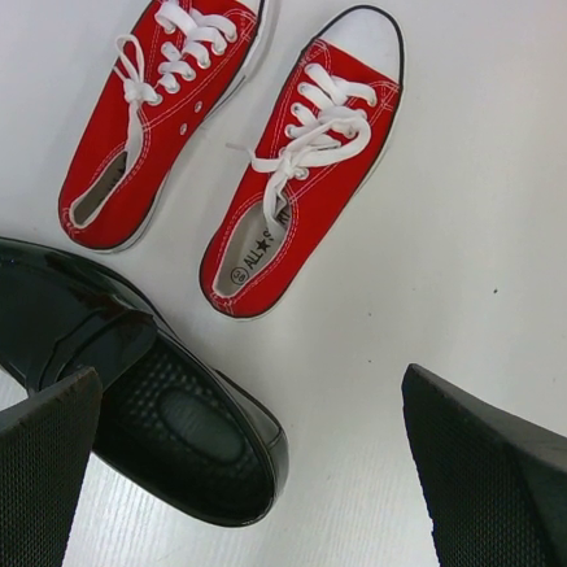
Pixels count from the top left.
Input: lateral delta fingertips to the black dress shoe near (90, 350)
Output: The lateral shift required before the jaws line up with the black dress shoe near (90, 350) is 0.093 m left.
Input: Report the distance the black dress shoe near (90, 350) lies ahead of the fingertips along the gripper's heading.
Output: The black dress shoe near (90, 350) lies ahead of the gripper tips, along the gripper axis, by 0.092 m.
